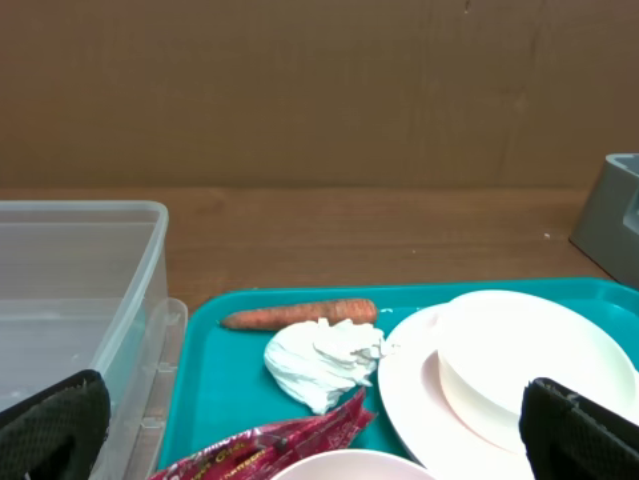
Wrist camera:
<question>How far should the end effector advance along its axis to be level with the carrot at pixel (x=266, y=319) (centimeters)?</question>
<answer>About 21.5 centimeters.</answer>
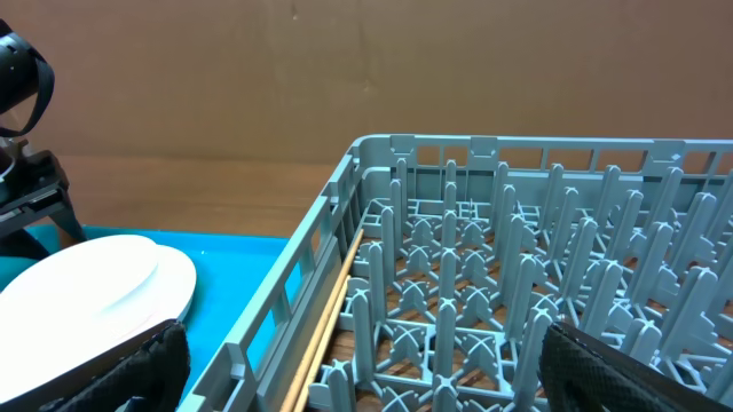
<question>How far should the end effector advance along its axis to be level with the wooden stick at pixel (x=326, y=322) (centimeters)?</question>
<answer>About 16.4 centimeters.</answer>
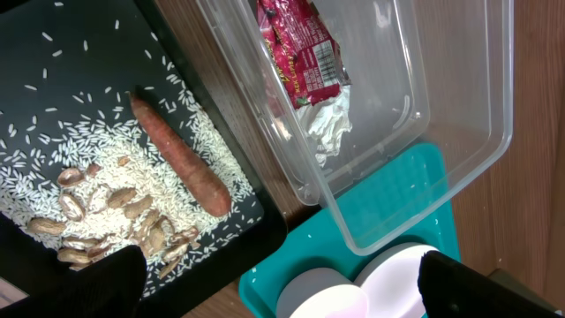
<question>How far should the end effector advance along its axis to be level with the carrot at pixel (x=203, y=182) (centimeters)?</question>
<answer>About 14.0 centimeters.</answer>
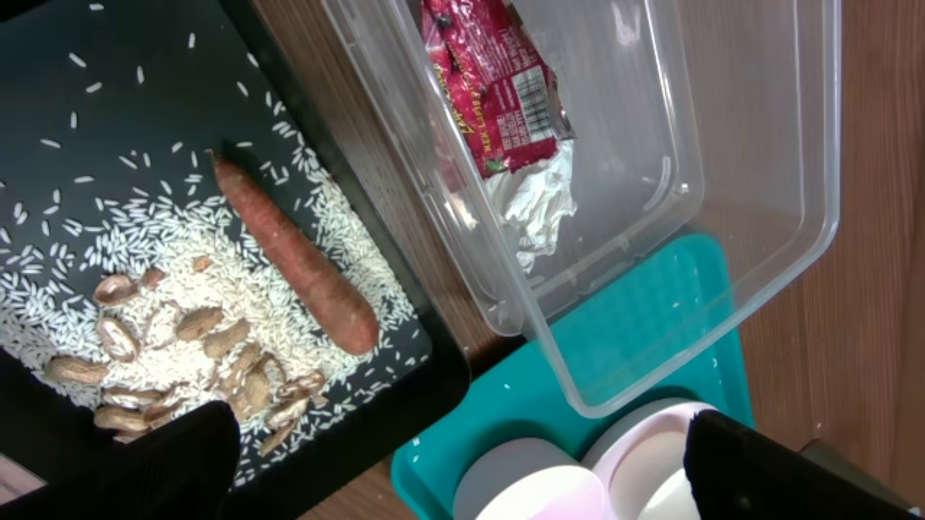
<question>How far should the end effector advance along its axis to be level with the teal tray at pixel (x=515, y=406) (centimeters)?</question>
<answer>About 20.0 centimeters.</answer>
